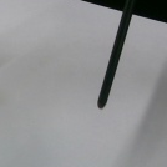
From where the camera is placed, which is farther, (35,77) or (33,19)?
(33,19)

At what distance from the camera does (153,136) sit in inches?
11.33

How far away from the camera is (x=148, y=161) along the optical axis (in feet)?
0.850

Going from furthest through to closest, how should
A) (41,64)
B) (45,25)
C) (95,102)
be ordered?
(45,25)
(41,64)
(95,102)

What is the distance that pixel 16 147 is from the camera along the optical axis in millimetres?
235

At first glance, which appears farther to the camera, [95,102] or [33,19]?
[33,19]

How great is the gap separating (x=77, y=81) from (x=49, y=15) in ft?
0.685

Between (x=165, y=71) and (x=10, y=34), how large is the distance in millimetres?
230

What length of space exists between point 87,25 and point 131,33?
0.246 ft

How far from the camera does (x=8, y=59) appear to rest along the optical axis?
1.154 ft

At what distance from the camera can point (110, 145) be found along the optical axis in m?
0.264

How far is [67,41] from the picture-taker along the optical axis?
0.427 m

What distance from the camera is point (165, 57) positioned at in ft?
1.438

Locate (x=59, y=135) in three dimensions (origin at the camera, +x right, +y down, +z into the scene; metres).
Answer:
(-0.024, 0.049, 0.259)

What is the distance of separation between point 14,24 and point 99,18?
16.8 centimetres

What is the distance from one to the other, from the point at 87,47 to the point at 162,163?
0.213 meters

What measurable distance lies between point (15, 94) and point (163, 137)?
158 mm

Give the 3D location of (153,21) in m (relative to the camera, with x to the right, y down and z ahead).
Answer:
(0.128, -0.117, 0.558)

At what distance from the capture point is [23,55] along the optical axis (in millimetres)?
367

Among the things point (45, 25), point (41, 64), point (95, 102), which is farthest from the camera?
point (45, 25)

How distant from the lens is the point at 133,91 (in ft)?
1.140

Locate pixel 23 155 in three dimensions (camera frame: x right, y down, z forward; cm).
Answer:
(-5.3, 6.3, 23.0)

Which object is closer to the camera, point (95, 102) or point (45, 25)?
point (95, 102)
